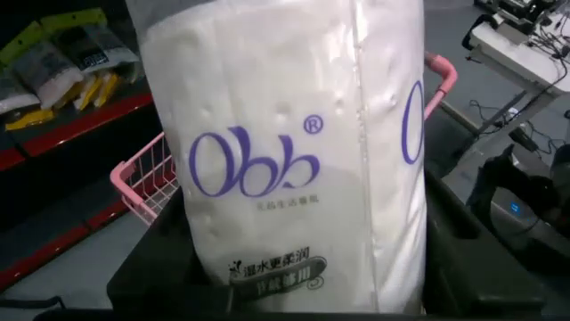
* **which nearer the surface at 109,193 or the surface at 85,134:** surface at 85,134
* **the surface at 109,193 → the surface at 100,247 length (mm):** 199
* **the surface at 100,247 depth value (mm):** 1062
